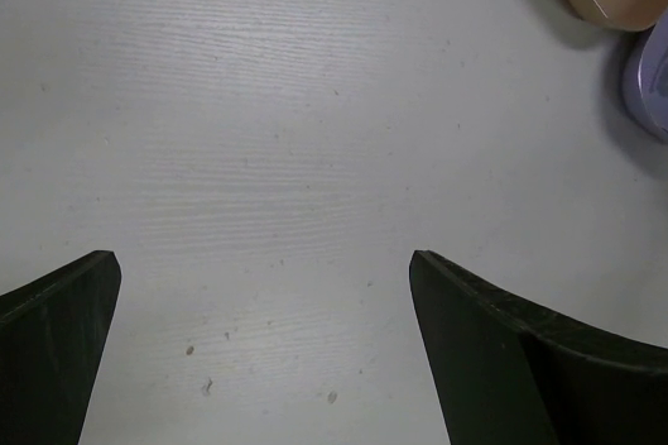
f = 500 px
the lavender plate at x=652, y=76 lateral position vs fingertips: 30.9 centimetres right
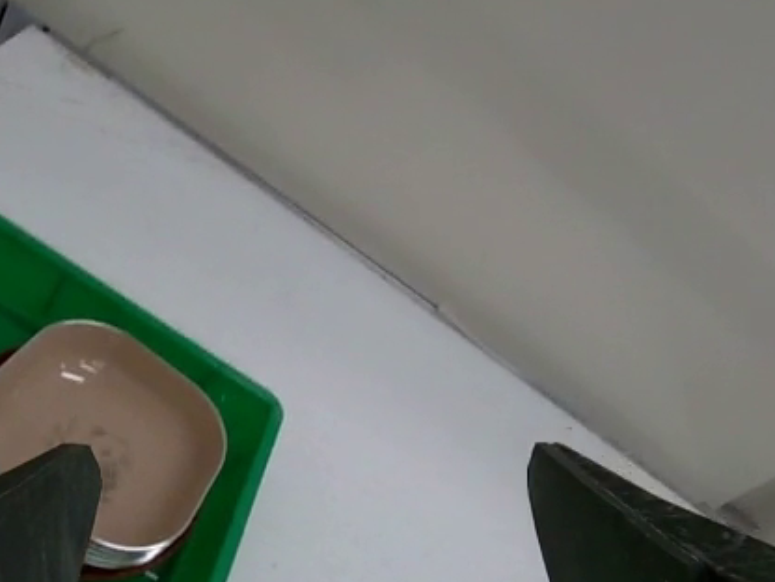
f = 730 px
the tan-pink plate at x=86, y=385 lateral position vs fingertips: 16.0 centimetres left
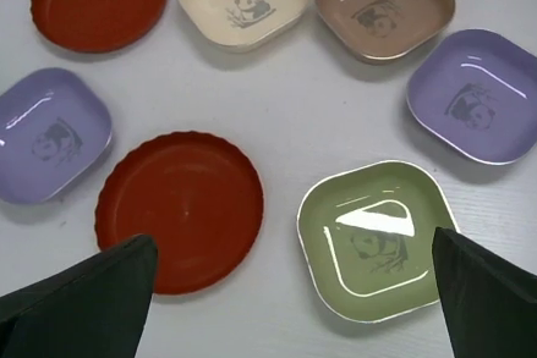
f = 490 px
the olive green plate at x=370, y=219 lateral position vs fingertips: 6.7 centimetres right
